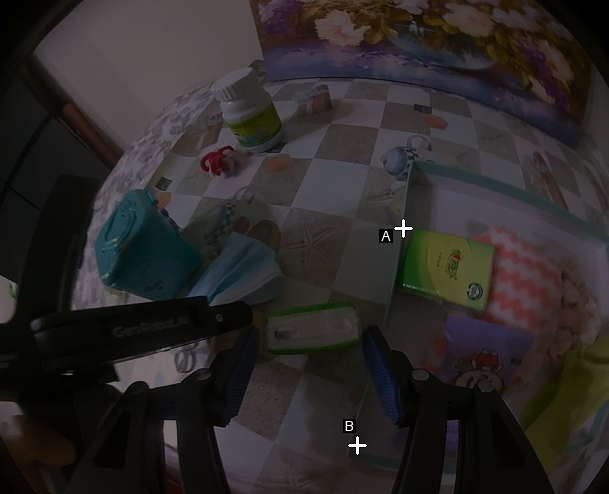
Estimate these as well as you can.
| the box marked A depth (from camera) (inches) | 6 |
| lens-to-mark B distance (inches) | 5 |
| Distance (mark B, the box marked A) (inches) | 6 |
